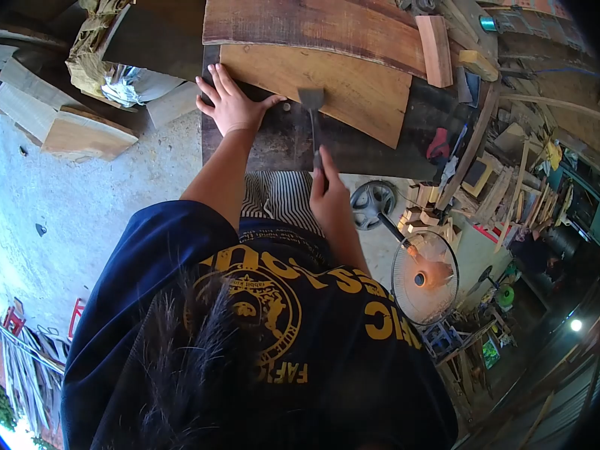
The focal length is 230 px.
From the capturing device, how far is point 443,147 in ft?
1.699

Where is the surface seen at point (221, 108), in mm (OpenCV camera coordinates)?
(-140, -213, 362)

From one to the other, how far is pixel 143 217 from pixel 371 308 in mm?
260

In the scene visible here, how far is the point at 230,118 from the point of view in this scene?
0.372m

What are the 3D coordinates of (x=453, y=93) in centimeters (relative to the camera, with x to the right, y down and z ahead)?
(44.6, -37.2, 46.9)

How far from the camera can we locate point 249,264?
17.8 centimetres

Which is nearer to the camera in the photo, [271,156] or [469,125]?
[271,156]

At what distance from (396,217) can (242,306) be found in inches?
70.87

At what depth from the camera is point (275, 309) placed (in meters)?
0.153

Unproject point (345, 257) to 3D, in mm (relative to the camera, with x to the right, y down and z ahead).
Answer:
(74, 52, 364)

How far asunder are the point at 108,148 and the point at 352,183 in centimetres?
146.3

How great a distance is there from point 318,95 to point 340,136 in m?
0.118

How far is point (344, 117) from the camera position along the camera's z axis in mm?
441

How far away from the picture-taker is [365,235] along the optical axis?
5.853 ft

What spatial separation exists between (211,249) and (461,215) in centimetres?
255.1

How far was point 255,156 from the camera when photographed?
46.1 cm

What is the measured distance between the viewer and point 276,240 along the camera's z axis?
1.143ft

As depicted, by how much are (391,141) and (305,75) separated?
0.835 feet

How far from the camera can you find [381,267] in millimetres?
2073
